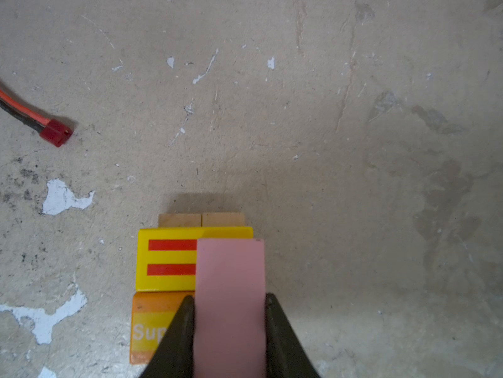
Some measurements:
Suppose the flat pink wood block seen at (229,268) leans over sideways onto the orange wood block seen at (153,314). Which side of the flat pink wood block seen at (229,268) should be propped, right or left, camera's view?
Options: right | left
left
Two claims: the orange wood block seen at (153,314) is to the left of the flat pink wood block seen at (229,268), or the orange wood block seen at (153,314) is to the right of the flat pink wood block seen at (229,268), from the camera's view. Which direction appears in the true claim: left or right?
Options: right | left
left
Want the yellow striped wood block seen at (166,258) farther from the image centre? Push it from which side, left or right?
Options: left | right
right
